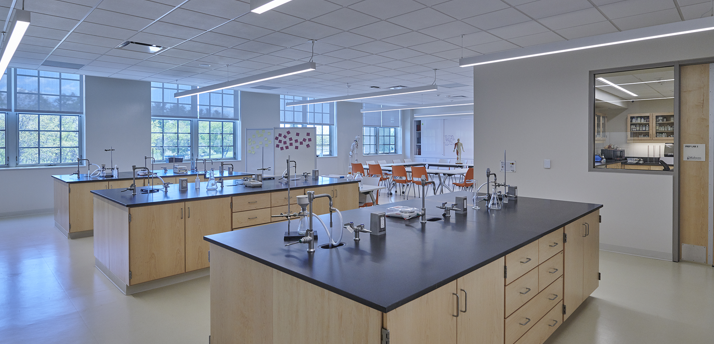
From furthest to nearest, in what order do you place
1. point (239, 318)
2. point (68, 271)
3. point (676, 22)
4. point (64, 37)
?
point (64, 37)
point (68, 271)
point (676, 22)
point (239, 318)

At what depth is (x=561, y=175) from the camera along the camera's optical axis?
5427 millimetres

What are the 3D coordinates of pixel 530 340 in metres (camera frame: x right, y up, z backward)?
(1.03, -1.00, -2.38)

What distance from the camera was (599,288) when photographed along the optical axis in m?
3.81

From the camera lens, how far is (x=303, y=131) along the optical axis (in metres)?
7.77

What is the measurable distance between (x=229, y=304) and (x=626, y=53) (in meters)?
5.24

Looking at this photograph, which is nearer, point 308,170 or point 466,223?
point 466,223

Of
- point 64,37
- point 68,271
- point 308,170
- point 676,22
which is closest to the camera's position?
point 676,22

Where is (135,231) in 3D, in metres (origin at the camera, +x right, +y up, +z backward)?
(-1.97, -0.53, -3.52)

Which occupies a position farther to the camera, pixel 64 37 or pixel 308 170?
pixel 308 170

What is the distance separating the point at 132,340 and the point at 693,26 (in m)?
5.15

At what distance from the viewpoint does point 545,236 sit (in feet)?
8.50

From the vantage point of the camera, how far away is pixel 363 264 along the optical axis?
1.84 metres

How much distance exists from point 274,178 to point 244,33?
2.05 meters

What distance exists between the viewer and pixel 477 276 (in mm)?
1872

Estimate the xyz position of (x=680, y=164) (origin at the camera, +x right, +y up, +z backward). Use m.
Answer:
(3.72, 0.08, -4.64)

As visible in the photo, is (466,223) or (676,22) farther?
(676,22)

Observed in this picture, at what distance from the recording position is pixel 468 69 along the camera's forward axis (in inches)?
292

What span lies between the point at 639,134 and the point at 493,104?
6.15 feet

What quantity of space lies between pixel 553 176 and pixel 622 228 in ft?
3.35

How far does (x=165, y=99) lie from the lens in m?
9.46

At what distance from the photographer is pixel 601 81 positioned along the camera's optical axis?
16.8 ft

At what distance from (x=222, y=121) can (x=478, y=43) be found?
7341 millimetres
